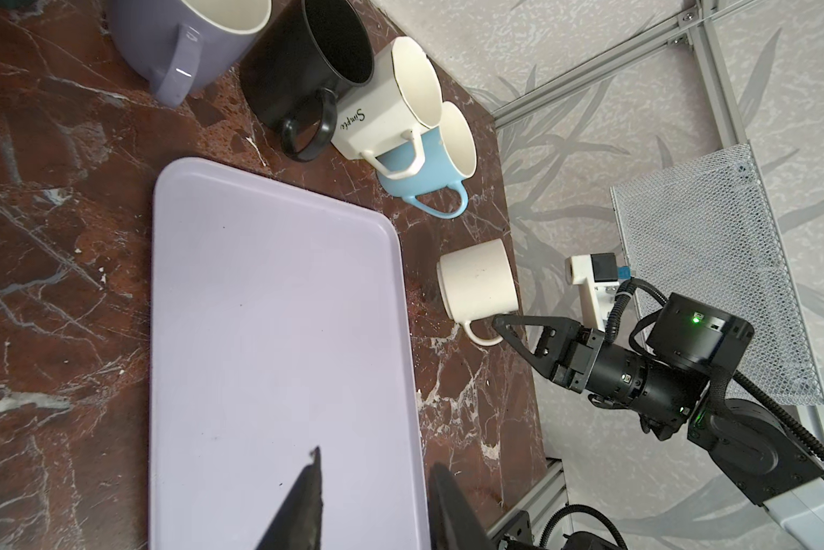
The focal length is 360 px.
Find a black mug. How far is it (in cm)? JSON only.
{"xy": [311, 55], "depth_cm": 27.9}
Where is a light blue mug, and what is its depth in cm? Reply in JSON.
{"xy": [426, 183], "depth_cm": 42.7}
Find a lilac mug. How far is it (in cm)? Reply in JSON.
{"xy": [203, 19], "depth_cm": 21.7}
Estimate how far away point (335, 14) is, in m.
0.321
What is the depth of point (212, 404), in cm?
26.1
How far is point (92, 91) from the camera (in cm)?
24.3
